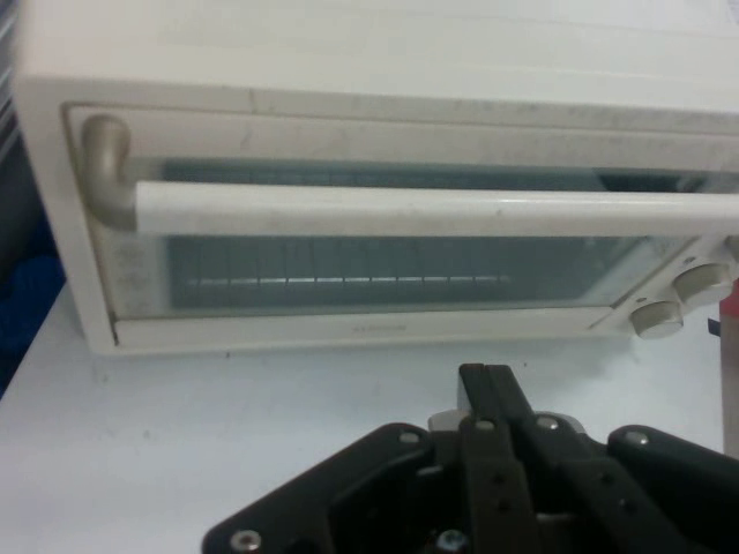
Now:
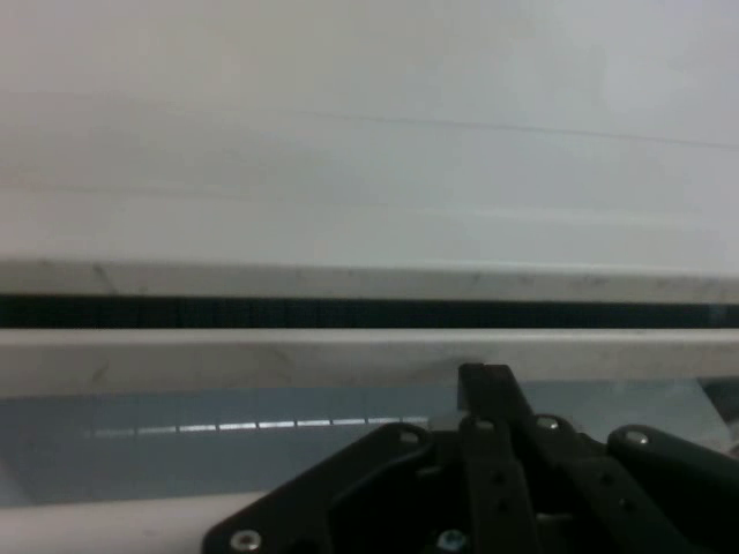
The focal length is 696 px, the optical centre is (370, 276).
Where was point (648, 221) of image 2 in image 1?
[564, 73]
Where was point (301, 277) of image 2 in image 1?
[356, 102]
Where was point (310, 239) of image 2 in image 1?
[359, 80]
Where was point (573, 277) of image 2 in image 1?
[514, 105]
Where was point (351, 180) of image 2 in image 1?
[382, 49]
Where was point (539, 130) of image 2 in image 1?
[499, 21]
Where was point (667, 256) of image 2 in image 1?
[574, 93]
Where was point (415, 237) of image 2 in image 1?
[419, 80]
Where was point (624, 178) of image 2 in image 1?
[551, 49]
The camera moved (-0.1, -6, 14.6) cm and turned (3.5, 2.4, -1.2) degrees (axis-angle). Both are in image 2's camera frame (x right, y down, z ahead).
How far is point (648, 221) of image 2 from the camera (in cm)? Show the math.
Same point in image 1: (564, 73)
Lens distortion: small
With the camera's turn undone = (564, 73) rotated by (-3.5, -2.4, 1.2) degrees = (534, 124)
Shift in x = 534 - 648 = -114 px
Pixels from centre = 534 - 370 = 164 px
Depth = (focal length * move right - pixels from centre * move ahead) / shift = (696 * (-0.1) - 164 * 14.6) / (-114) = (-69.6 - 2394.4) / (-114) = -2464 / (-114) = 21.6 cm
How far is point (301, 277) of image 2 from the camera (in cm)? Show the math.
Same point in image 1: (356, 102)
Lens distortion: small
With the camera's turn undone = (356, 102) rotated by (-3.5, -2.4, 1.2) degrees = (330, 146)
Shift in y = 146 - 277 = -131 px
Pixels from centre = 146 - 276 = -130 px
Depth = (focal length * move down - pixels from centre * move ahead) / shift = (696 * (-6) - (-130) * 14.6) / (-131) = (-4176 - (-1898)) / (-131) = -2278 / (-131) = 17.4 cm
